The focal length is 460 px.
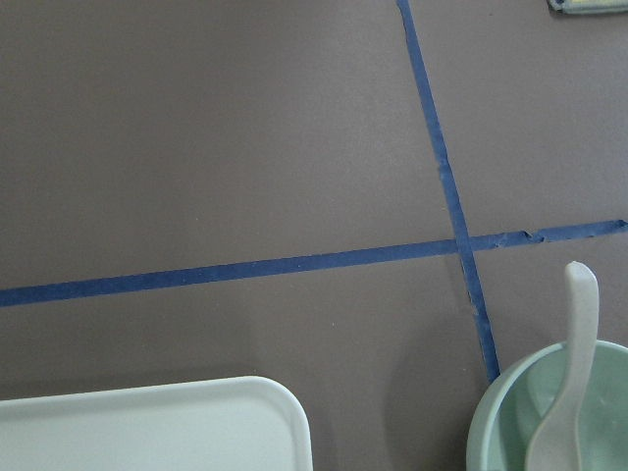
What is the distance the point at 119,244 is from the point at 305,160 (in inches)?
5.04

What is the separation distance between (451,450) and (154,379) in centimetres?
17.8

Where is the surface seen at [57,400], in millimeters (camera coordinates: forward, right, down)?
(239, -135, 86)

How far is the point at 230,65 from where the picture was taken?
1.034 ft

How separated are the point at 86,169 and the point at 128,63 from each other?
0.079m

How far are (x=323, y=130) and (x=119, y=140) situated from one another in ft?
0.434

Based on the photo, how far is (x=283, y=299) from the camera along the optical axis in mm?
279

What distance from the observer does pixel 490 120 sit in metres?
0.334

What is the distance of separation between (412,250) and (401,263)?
1.2 cm

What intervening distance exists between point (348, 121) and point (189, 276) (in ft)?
0.491

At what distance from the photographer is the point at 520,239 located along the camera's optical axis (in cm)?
31.2

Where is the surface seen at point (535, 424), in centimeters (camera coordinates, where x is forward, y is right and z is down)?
(26.9, 13.0, 11.0)

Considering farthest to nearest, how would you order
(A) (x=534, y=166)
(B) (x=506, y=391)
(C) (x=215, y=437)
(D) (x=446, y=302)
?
1. (A) (x=534, y=166)
2. (D) (x=446, y=302)
3. (C) (x=215, y=437)
4. (B) (x=506, y=391)

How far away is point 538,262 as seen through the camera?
0.310 m

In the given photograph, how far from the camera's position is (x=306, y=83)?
0.320m

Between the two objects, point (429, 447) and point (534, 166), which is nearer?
point (429, 447)

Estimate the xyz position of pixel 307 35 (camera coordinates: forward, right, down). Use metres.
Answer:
(0.331, -0.005, -0.147)

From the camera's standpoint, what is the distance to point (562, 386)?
242 mm

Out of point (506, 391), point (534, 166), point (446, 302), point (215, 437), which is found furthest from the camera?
point (534, 166)

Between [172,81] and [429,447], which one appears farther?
[172,81]

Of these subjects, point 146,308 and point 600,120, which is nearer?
point 146,308

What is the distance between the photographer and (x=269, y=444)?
0.255 metres

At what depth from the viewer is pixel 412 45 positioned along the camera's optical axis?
0.342m
